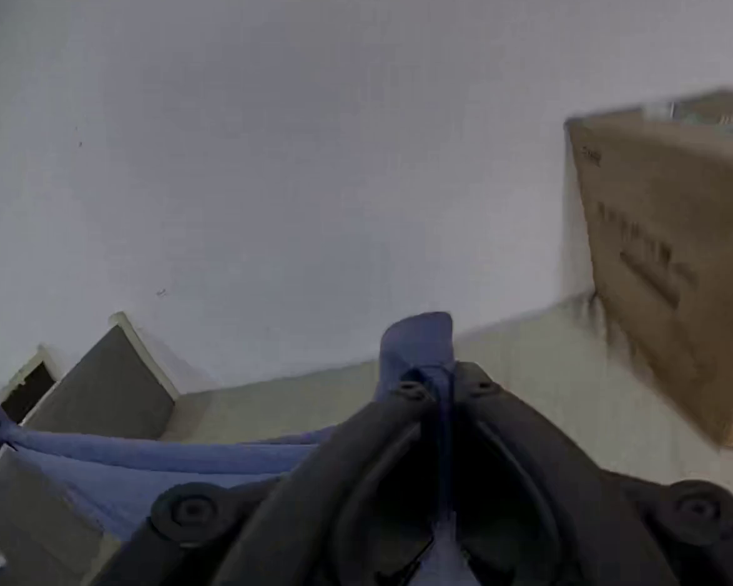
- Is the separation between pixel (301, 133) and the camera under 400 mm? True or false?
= False
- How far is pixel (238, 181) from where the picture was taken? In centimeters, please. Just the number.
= 83.0
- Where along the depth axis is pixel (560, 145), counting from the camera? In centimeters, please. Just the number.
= 69.2
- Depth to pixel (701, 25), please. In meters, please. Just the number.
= 0.439
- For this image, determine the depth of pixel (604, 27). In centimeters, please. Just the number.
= 52.5
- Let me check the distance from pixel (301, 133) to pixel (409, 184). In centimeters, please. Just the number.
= 28.1
